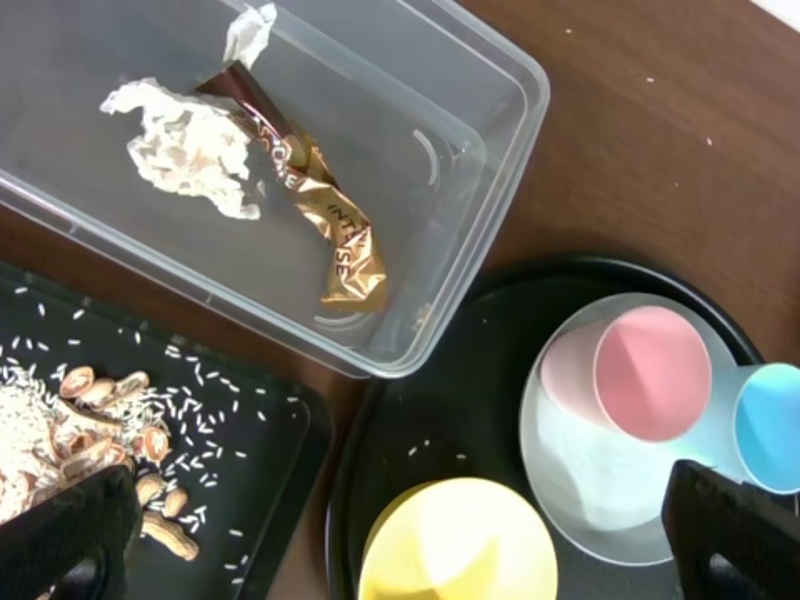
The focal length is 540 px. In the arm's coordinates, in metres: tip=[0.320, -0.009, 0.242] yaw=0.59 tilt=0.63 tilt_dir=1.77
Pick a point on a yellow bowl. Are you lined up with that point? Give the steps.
Yellow bowl: at (459, 540)
Spot straight below the gripper: (296, 402)
Error right in the image: about 0.105 m
Error up in the image: about -0.090 m
Image right, in the arm's axes = (cos(yaw), sin(yaw)) = (cos(0.59), sin(0.59)) = (0.831, 0.556)
Image up, in the arm's axes = (-sin(yaw), cos(yaw)) = (-0.556, 0.831)
Move = error right * image right + error up * image up = 0.105 * (0.831, 0.556) + (-0.090) * (-0.556, 0.831) = (0.137, -0.016) m
Target = tip + move = (0.320, -0.009) + (0.137, -0.016) = (0.457, -0.025) m
Length of the move = sqrt(0.137^2 + (-0.016)^2) = 0.138 m
Lined up (within 0.02 m)? 0.138 >= 0.02, so no
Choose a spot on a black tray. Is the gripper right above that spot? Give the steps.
Black tray: at (255, 502)
Spot straight below the gripper: (296, 402)
Error right in the image: about -0.023 m
Error up in the image: about -0.060 m
Image right, in the arm's axes = (cos(yaw), sin(yaw)) = (cos(0.59), sin(0.59)) = (0.831, 0.556)
Image up, in the arm's axes = (-sin(yaw), cos(yaw)) = (-0.556, 0.831)
Move = error right * image right + error up * image up = -0.023 * (0.831, 0.556) + (-0.060) * (-0.556, 0.831) = (0.014, -0.063) m
Target = tip + move = (0.320, -0.009) + (0.014, -0.063) = (0.334, -0.072) m
Length of the move = sqrt(0.014^2 + (-0.063)^2) = 0.065 m
Lined up (within 0.02 m)? 0.065 >= 0.02, so no
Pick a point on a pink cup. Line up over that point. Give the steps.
Pink cup: at (625, 367)
Spot straight below the gripper: (296, 402)
Error right in the image: about 0.187 m
Error up in the image: about 0.023 m
Image right, in the arm's axes = (cos(yaw), sin(yaw)) = (cos(0.59), sin(0.59)) = (0.831, 0.556)
Image up, in the arm's axes = (-sin(yaw), cos(yaw)) = (-0.556, 0.831)
Move = error right * image right + error up * image up = 0.187 * (0.831, 0.556) + 0.023 * (-0.556, 0.831) = (0.143, 0.123) m
Target = tip + move = (0.320, -0.009) + (0.143, 0.123) = (0.463, 0.114) m
Length of the move = sqrt(0.143^2 + 0.123^2) = 0.189 m
Lined up before moving (within 0.02 m)? 0.189 >= 0.02, so no
